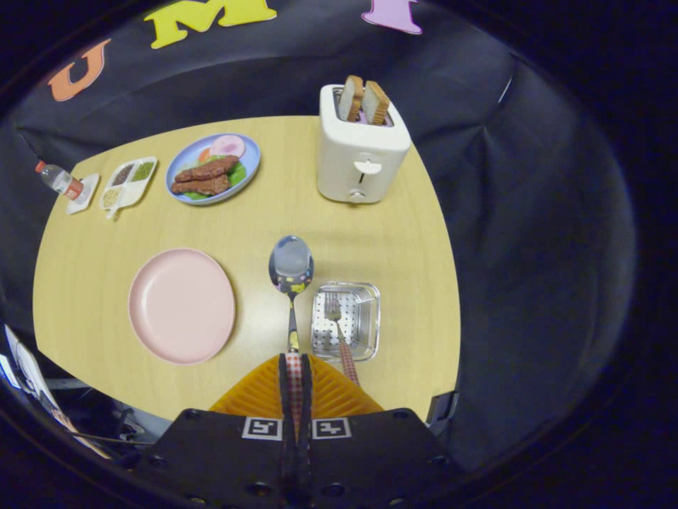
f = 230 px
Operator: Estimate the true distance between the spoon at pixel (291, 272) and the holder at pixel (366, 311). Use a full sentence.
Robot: The actual distance between the spoon at pixel (291, 272) and the holder at pixel (366, 311) is close to 19.2 centimeters.
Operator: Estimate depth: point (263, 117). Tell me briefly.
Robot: In camera coordinates, point (263, 117) has a depth of 47.1 centimeters.
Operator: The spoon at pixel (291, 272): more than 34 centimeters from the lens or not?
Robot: No.
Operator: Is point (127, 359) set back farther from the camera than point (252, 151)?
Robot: No.
